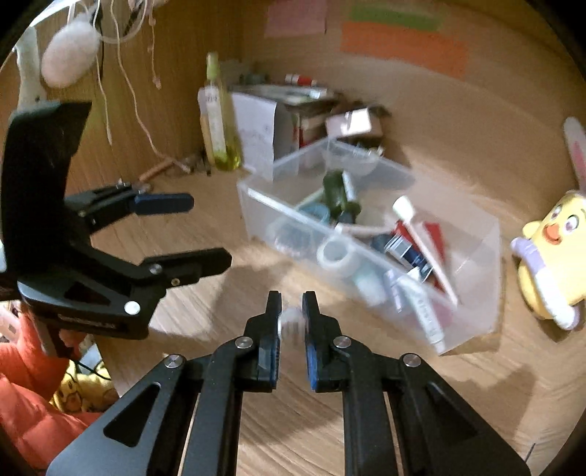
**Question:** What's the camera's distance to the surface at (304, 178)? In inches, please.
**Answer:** Close to 11.4in.

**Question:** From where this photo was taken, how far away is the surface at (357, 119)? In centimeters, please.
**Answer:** Its depth is about 28.4cm.

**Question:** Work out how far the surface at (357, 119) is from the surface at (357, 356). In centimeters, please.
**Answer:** Somewhere around 31.7cm.

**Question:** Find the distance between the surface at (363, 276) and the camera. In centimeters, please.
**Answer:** The surface at (363, 276) sits about 17.4cm away.

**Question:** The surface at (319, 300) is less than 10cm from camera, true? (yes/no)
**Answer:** No

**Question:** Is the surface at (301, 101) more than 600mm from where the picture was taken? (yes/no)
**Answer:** No

